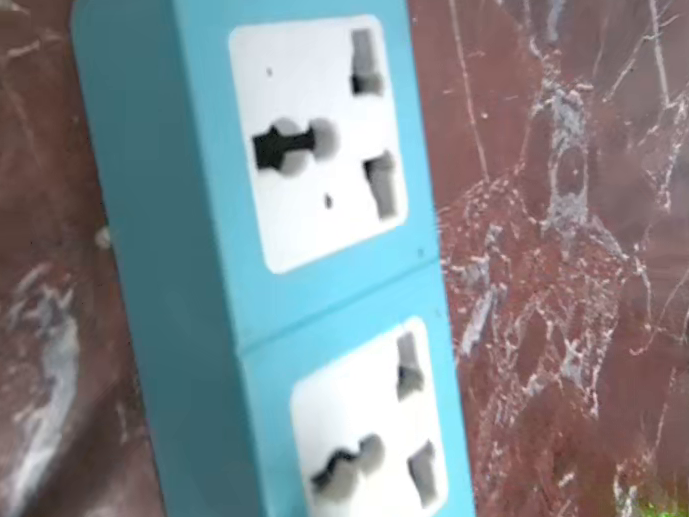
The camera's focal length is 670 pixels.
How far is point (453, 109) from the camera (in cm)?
17.9
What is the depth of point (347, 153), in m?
0.108
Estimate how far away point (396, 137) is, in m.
0.116
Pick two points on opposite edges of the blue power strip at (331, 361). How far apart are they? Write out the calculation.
Physical size ≈ 5.6 cm
Edges: (143, 388), (451, 345)
Apparent size = √((451 − 143)² + (388 − 345)²) = 311 px
